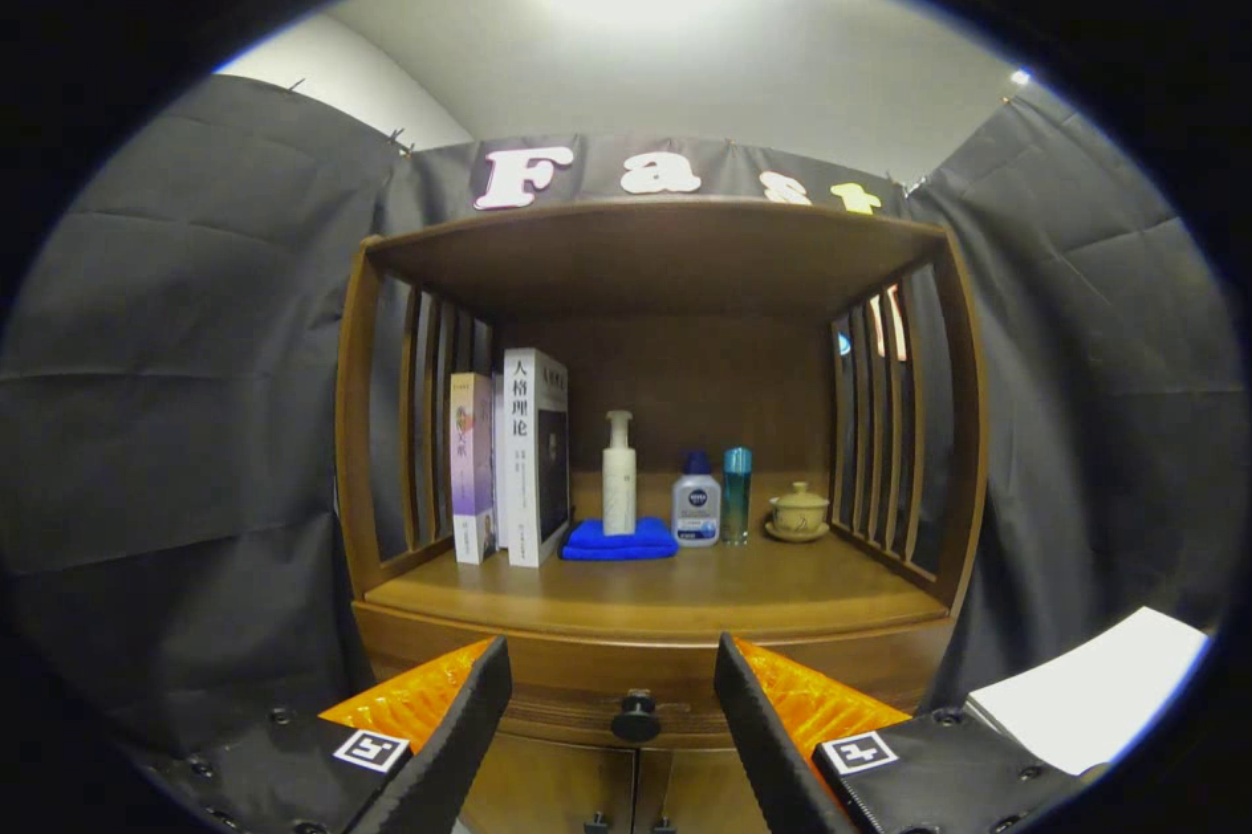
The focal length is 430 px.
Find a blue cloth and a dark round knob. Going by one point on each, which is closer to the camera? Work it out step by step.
Blue cloth: pixel (588, 545), depth: about 52.3 cm
Dark round knob: pixel (634, 724), depth: about 28.6 cm
Comparison: 28.6 < 52.3
Closer: dark round knob
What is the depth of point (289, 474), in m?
0.722
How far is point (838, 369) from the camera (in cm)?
59.3
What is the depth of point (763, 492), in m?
0.673
